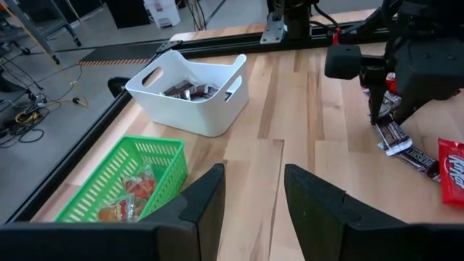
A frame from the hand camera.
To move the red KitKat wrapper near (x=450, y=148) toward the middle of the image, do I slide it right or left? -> Left
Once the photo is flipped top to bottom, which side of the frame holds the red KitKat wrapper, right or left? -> Right
